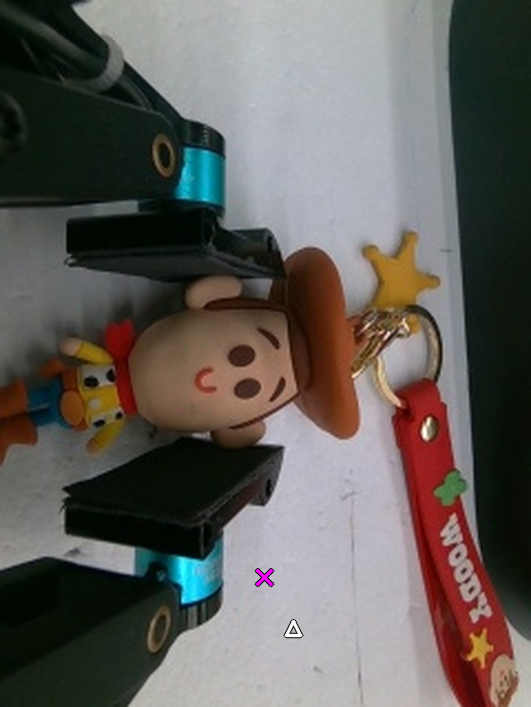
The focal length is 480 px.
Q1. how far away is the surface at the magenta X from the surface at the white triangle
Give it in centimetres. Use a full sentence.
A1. The real-world distance between the surface at the white triangle and the surface at the magenta X is approximately 1.8cm.

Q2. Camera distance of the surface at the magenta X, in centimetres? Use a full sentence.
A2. The distance from the camera to the surface at the magenta X is 12.4cm.

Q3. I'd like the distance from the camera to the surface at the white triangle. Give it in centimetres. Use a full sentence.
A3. Relative to the camera, the surface at the white triangle sits at a depth of 12.9cm.

